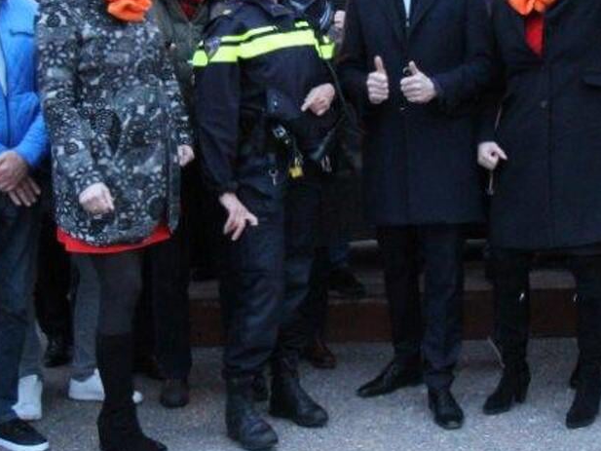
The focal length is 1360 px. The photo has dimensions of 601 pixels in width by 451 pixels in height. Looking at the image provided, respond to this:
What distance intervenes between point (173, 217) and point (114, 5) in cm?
76

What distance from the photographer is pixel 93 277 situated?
523 cm

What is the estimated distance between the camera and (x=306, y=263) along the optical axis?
524cm

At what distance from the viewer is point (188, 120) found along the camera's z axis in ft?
16.2

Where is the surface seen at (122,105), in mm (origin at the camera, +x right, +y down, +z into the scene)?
(-596, -402, 4558)

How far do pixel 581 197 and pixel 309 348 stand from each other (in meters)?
1.52

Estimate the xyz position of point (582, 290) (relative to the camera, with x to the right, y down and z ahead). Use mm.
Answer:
(1067, 246, 5179)

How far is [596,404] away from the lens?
522cm

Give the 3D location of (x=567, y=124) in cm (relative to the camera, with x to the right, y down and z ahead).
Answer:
(99, -38, 503)

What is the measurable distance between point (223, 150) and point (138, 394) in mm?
1266

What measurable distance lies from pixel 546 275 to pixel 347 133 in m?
1.74

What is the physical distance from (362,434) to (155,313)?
94cm

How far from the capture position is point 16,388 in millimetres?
5122

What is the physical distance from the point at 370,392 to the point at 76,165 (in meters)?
1.72

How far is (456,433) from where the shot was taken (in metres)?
5.16

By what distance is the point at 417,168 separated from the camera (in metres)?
5.12

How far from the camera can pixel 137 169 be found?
4582 mm

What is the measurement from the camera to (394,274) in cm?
541
